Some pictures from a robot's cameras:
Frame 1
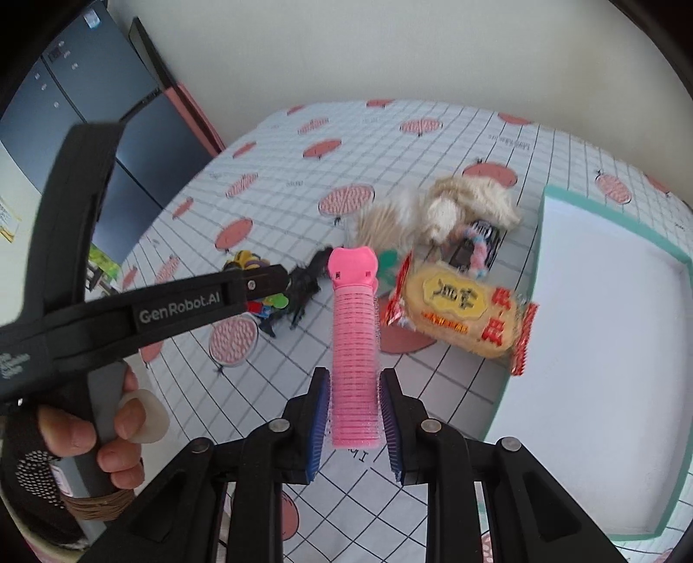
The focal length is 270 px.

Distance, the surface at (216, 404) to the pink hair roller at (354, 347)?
approx. 193 mm
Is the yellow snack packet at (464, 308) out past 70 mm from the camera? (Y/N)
Y
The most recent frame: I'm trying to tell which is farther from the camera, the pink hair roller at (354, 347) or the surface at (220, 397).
the surface at (220, 397)
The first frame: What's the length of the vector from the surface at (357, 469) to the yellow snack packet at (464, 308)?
approx. 136 mm
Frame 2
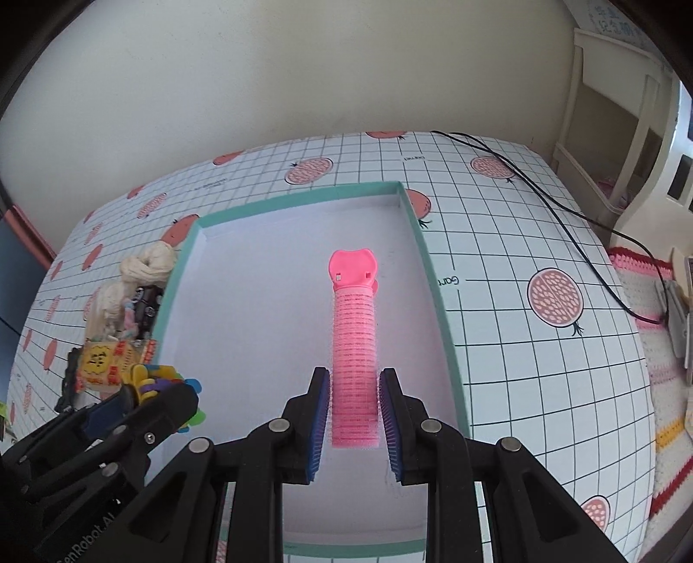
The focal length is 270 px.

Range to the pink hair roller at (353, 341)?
approx. 125 mm
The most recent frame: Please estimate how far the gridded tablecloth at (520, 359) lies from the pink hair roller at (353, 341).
approx. 133 mm
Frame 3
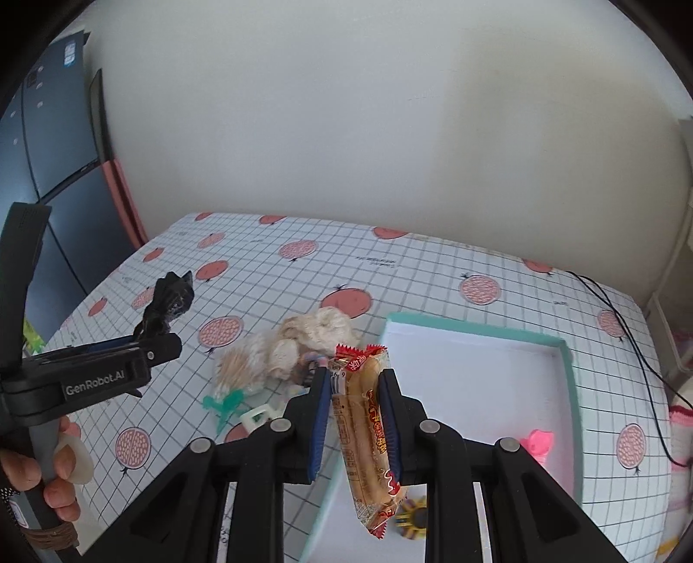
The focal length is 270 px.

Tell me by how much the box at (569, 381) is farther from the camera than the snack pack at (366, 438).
approx. 100 mm
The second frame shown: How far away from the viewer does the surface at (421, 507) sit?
approx. 124 mm
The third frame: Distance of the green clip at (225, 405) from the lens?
approx. 236 mm
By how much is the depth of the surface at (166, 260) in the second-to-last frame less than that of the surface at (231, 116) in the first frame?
720 mm
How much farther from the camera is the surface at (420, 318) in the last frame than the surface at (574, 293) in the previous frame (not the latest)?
110 mm
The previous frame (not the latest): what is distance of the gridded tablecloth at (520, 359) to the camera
approx. 166 mm
